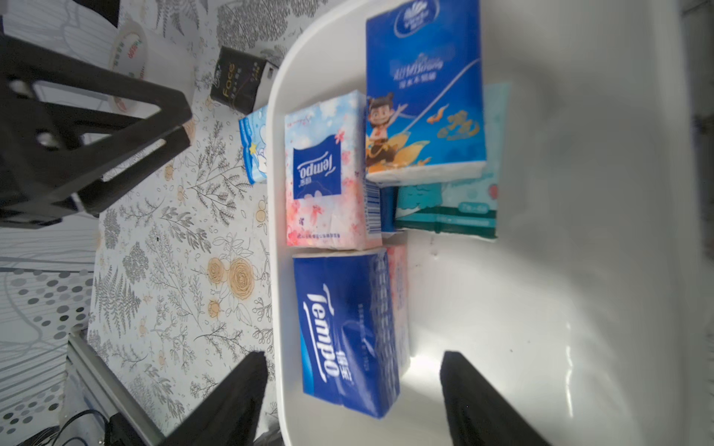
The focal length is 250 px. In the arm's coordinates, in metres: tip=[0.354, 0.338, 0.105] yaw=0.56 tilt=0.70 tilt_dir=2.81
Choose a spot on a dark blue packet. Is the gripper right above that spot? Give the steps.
Dark blue packet: pixel (344, 332)
Going straight down, the gripper lands at: (388, 333)
Gap right in the picture ≈ -0.017 m
Gap up in the picture ≈ 0.003 m
Picture right, in the arm's axes = (cos(yaw), sin(yaw)) = (cos(0.56), sin(0.56)) = (0.847, 0.531)
Picture up, in the arm's axes = (-sin(yaw), cos(yaw)) = (-0.531, 0.847)
Move = gap right × picture right + gap up × picture up = -0.017 × (0.847, 0.531) + 0.003 × (-0.531, 0.847) = (-0.016, -0.006) m
Target = tip + move = (0.354, 0.338) + (-0.016, -0.006) = (0.338, 0.332) m
Length of the move = √((-0.016)² + (-0.006)²) = 0.017 m
Lined up (within 0.02 m)? 0.017 < 0.02, so yes
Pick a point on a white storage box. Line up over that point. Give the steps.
White storage box: pixel (560, 270)
Going straight down, the gripper lands at: (388, 333)
Gap right in the picture ≈ 0.080 m
Gap up in the picture ≈ 0.030 m
Picture right, in the arm's axes = (cos(yaw), sin(yaw)) = (cos(0.56), sin(0.56)) = (0.847, 0.531)
Picture up, in the arm's axes = (-sin(yaw), cos(yaw)) = (-0.531, 0.847)
Move = gap right × picture right + gap up × picture up = 0.080 × (0.847, 0.531) + 0.030 × (-0.531, 0.847) = (0.052, 0.068) m
Target = tip + move = (0.354, 0.338) + (0.052, 0.068) = (0.406, 0.406) m
Length of the move = √(0.052² + 0.068²) = 0.086 m
Lined up before moving (within 0.02 m)? 0.086 ≥ 0.02, so no
